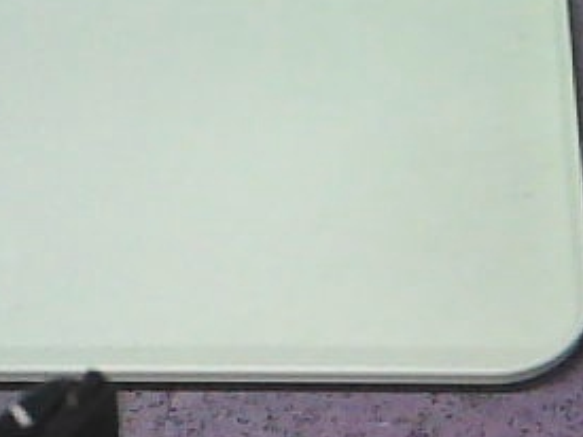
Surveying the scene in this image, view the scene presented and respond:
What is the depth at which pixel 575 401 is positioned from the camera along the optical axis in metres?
0.335

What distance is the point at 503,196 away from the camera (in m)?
0.399

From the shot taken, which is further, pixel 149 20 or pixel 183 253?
pixel 149 20

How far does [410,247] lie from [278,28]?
0.154 metres

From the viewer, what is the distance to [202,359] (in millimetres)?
366

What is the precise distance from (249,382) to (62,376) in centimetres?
6.4

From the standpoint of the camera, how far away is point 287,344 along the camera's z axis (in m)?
0.366

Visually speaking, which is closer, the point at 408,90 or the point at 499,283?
the point at 499,283

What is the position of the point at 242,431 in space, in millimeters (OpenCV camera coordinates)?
(-15, 69, 348)

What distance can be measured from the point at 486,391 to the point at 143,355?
0.388 feet

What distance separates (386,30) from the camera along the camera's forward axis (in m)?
0.481

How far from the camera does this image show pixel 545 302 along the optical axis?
360 mm

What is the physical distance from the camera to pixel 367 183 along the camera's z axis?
1.359 feet

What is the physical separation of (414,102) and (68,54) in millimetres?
166

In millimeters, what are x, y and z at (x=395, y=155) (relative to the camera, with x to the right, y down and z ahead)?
(42, -25, 422)

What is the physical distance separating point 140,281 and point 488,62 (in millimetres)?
180

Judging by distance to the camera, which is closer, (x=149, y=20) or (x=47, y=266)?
(x=47, y=266)

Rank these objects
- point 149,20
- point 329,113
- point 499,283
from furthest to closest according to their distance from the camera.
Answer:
point 149,20, point 329,113, point 499,283

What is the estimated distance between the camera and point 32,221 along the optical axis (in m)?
0.423

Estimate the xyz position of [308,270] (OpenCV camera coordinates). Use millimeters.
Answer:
(6, 19, 388)

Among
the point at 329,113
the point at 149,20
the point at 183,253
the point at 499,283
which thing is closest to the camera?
the point at 499,283

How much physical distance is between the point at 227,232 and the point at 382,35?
0.133 metres

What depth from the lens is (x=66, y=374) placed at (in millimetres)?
378
